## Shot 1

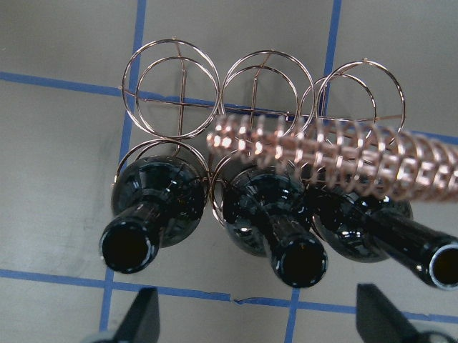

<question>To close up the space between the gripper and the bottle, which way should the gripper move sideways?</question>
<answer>Left</answer>
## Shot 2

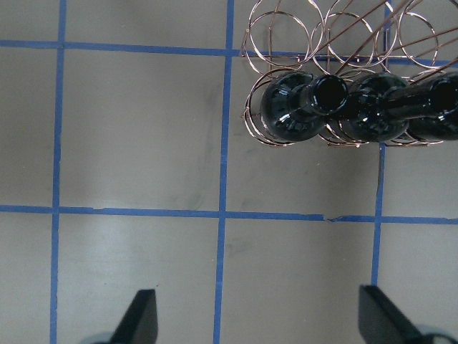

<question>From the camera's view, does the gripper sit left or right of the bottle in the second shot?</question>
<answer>Left</answer>
